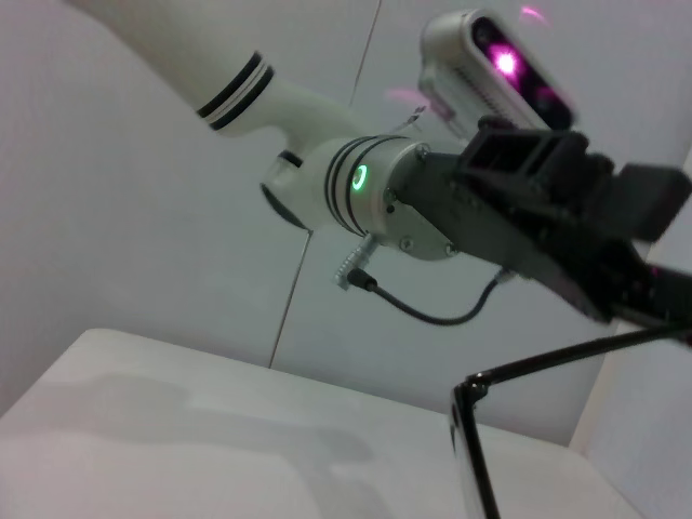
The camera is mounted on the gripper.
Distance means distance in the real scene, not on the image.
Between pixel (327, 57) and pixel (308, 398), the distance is 358 millimetres.
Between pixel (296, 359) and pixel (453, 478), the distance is 220 millimetres.
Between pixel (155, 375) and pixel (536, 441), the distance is 445 millimetres.
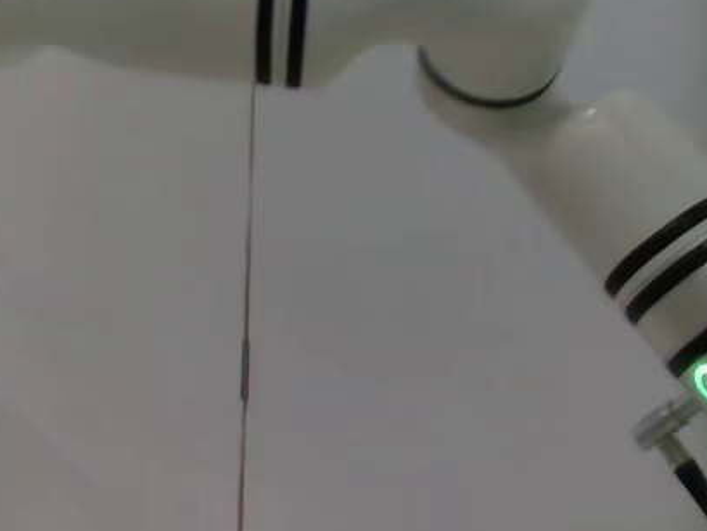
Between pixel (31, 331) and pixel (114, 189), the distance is 116 millimetres.
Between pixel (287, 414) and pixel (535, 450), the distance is 195 millimetres.
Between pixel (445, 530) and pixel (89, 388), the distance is 287 millimetres.
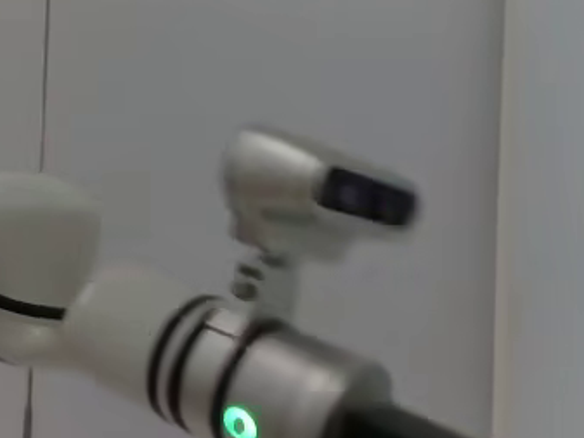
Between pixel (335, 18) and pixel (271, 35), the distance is 56 millimetres.
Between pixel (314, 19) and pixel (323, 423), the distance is 482 millimetres.
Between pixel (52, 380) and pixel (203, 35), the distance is 289 millimetres.
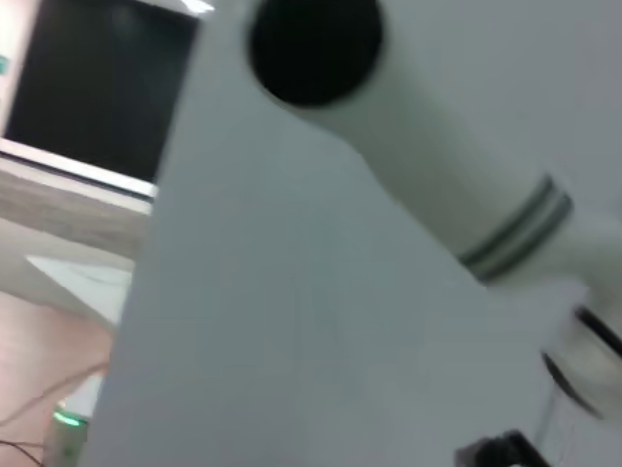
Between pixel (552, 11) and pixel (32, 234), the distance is 2254 millimetres.
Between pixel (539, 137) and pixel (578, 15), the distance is 98 millimetres.
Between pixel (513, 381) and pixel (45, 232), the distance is 2223 millimetres.
